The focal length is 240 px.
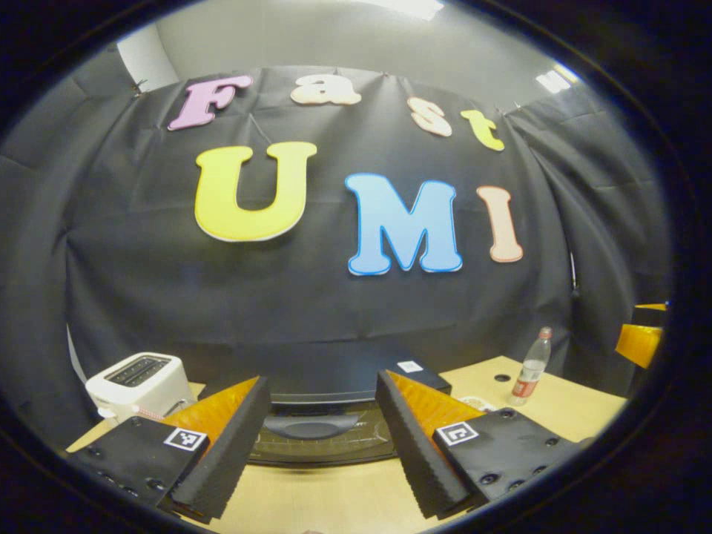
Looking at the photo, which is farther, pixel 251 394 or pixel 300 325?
pixel 300 325

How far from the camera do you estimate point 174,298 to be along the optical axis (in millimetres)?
476

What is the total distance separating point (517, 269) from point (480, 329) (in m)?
0.302

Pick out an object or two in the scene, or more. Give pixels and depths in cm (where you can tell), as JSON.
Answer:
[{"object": "wooden desk", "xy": [552, 405]}, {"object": "white toaster", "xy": [138, 382], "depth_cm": 20.3}, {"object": "plastic water bottle", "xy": [529, 367]}, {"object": "curved door handle", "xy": [311, 426]}]

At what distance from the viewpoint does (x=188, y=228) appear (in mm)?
500

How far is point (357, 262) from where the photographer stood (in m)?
0.607

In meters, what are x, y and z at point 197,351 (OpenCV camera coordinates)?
(-0.403, 0.256, 0.480)

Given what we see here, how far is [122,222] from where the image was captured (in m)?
0.431

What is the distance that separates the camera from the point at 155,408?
0.205m

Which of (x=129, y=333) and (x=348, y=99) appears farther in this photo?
(x=348, y=99)

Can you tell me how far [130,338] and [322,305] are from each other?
1.954ft

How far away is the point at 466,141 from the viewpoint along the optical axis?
794 mm

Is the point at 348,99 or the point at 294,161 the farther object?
the point at 348,99

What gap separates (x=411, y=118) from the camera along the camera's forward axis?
737 millimetres

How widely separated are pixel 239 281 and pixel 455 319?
61.4cm

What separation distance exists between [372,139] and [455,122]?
0.492 m

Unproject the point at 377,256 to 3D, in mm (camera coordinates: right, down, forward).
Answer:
(56, -30, 621)

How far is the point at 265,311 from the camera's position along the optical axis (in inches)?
21.21
